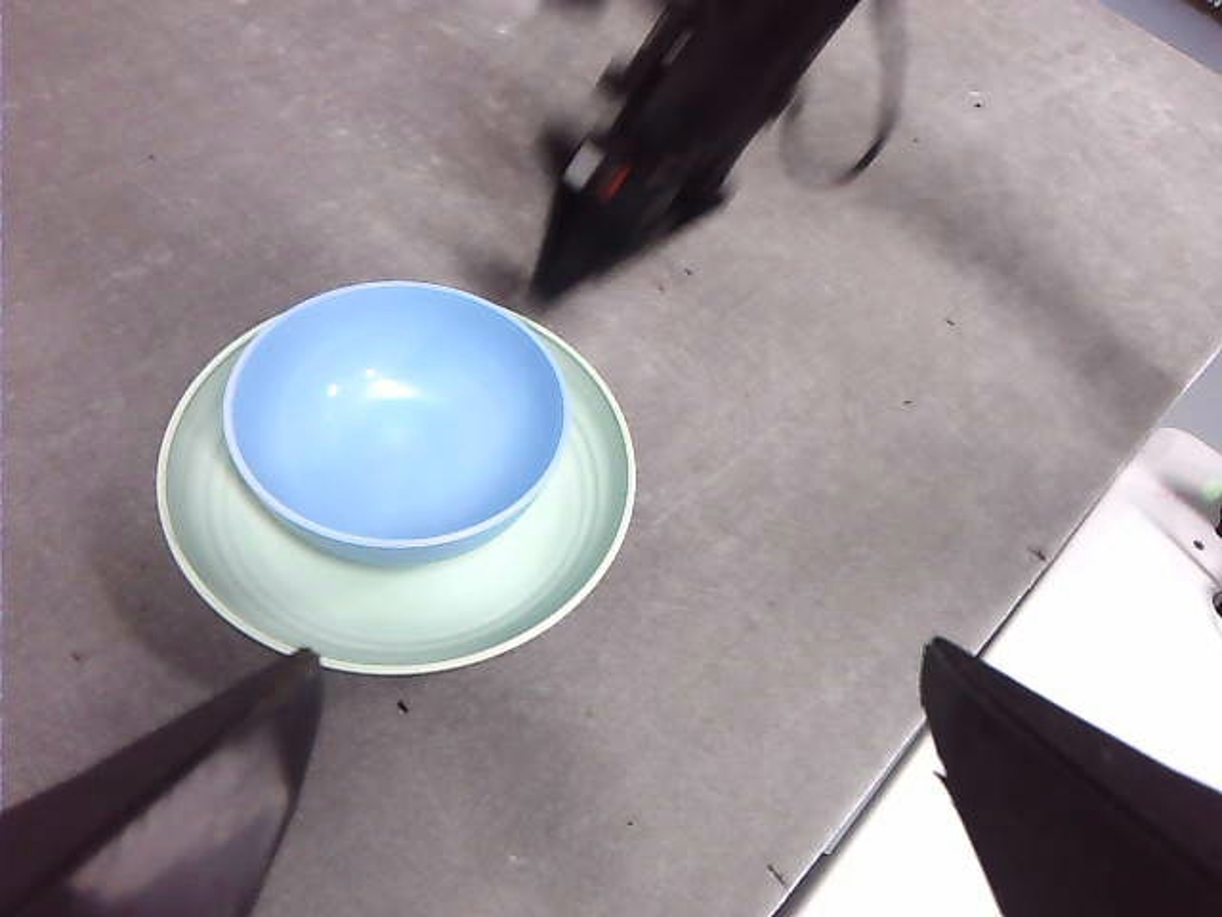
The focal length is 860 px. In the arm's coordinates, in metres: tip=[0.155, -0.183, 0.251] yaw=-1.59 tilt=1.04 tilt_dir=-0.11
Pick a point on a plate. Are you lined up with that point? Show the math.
Plate: pixel (575, 518)
Where the gripper would land, going straight down: below the picture
Gap right in the picture ≈ 0.007 m
Gap up in the picture ≈ 0.162 m
Picture right, in the arm's axes = (cos(yaw), sin(yaw)) = (cos(-1.59), sin(-1.59)) = (-0.019, -1.000)
Picture up, in the arm's axes = (-sin(yaw), cos(yaw)) = (1.000, -0.019)
Move = gap right × picture right + gap up × picture up = 0.007 × (-0.019, -1.000) + 0.162 × (1.000, -0.019) = (0.162, -0.010) m
New position = tip + move = (0.155, -0.183) + (0.162, -0.010) = (0.317, -0.193) m
Length of the move = √(0.162² + (-0.010)²) = 0.162 m
Lined up (within 0.02 m)? 0.162 ≥ 0.02, so no
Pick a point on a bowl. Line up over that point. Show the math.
Bowl: pixel (392, 409)
Where the gripper would land, going straight down: below the picture
Gap right in the picture ≈ -0.080 m
Gap up in the picture ≈ 0.213 m
Picture right, in the arm's axes = (cos(yaw), sin(yaw)) = (cos(-1.59), sin(-1.59)) = (-0.019, -1.000)
Picture up, in the arm's axes = (-sin(yaw), cos(yaw)) = (1.000, -0.019)
Move = gap right × picture right + gap up × picture up = -0.080 × (-0.019, -1.000) + 0.213 × (1.000, -0.019) = (0.215, 0.076) m
New position = tip + move = (0.155, -0.183) + (0.215, 0.076) = (0.370, -0.107) m
Length of the move = √(0.215² + 0.076²) = 0.228 m
Lined up before the move (within 0.02 m)? 0.228 ≥ 0.02, so no
